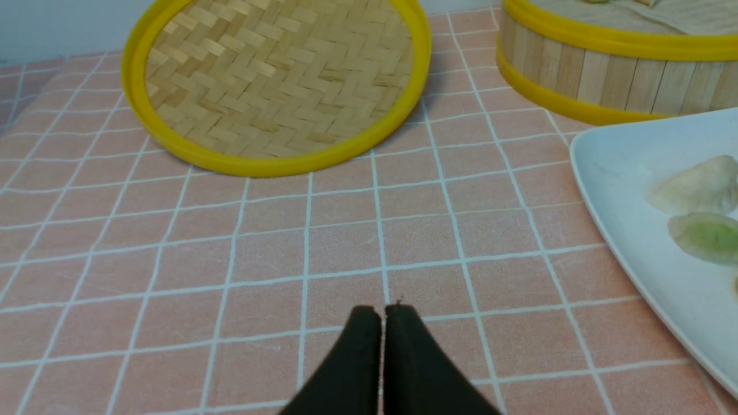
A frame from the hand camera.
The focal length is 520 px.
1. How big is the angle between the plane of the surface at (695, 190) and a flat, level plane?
approximately 37°
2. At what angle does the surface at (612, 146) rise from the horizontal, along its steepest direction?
approximately 37°
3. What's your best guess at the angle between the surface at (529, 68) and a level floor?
approximately 90°
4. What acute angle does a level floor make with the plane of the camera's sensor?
approximately 49°
